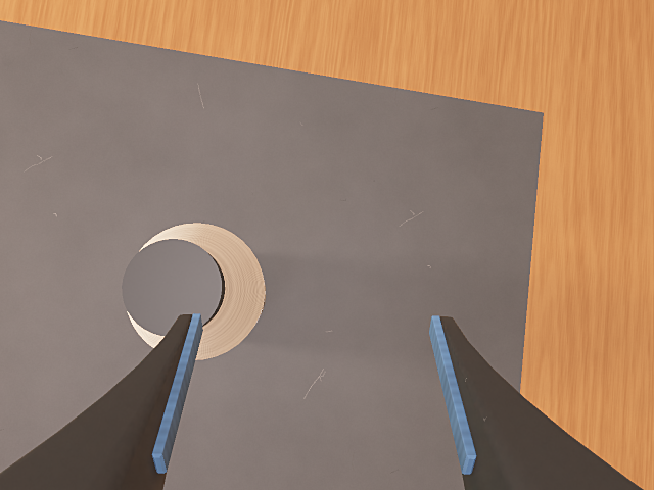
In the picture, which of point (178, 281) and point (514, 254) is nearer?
point (178, 281)

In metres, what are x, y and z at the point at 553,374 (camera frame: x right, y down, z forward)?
(0.150, 0.086, 0.358)

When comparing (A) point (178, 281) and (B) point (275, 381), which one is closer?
(A) point (178, 281)

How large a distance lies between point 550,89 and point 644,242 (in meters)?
0.125

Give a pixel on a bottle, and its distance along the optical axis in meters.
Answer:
(195, 286), 0.167 meters

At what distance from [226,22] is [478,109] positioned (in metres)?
0.180

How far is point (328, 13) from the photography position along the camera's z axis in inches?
14.47

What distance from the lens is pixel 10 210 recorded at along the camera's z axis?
332mm

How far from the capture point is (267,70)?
35.8 centimetres

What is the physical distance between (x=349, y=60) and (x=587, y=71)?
0.170 meters

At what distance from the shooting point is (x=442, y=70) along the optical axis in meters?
0.372

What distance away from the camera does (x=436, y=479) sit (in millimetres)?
342

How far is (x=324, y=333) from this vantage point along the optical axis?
34.4cm

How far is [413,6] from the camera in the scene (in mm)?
375

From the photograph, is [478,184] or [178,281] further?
[478,184]

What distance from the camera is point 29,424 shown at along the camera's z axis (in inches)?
12.60

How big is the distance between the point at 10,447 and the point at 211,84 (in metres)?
0.253

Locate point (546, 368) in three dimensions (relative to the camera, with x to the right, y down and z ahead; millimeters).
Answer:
(145, 82, 358)
